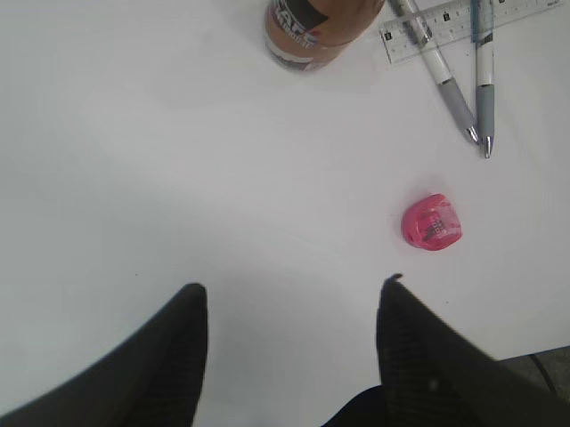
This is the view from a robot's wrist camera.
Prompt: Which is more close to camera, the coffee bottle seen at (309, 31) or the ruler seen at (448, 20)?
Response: The coffee bottle.

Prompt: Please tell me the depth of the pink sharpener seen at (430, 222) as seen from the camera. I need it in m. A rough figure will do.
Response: Roughly 0.32 m.

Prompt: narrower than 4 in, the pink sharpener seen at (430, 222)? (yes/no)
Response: Yes.

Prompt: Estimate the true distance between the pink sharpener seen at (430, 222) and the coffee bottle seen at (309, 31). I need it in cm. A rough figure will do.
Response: Roughly 16 cm.

